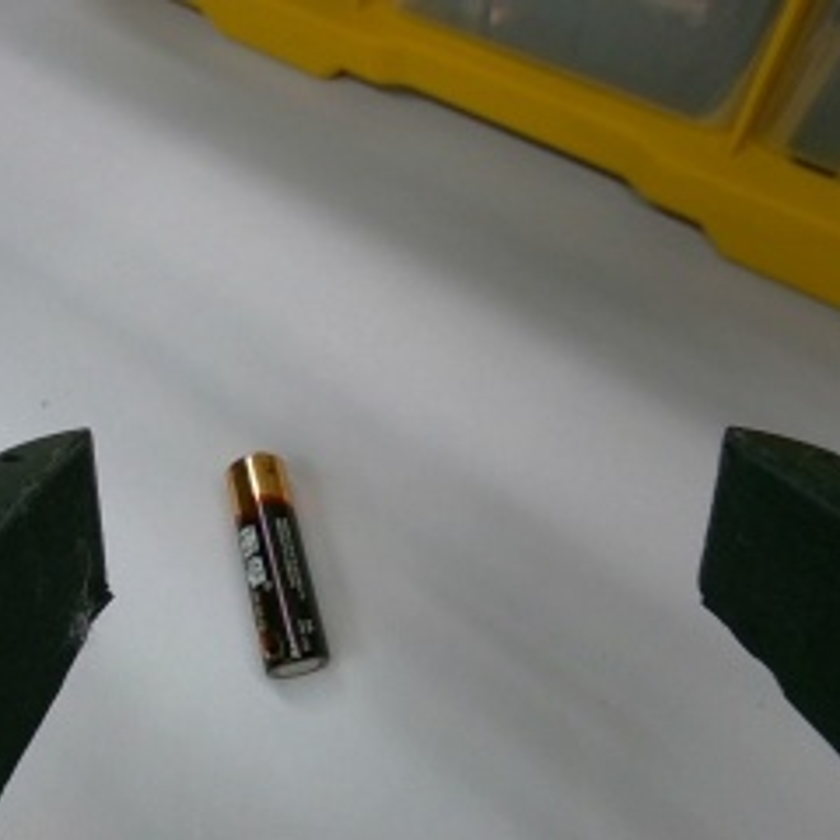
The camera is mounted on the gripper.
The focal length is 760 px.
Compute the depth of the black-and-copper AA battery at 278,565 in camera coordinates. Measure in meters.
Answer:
0.163 meters
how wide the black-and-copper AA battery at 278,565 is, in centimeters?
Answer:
1.3 centimeters
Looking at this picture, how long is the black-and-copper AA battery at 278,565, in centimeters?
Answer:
4.9 centimeters
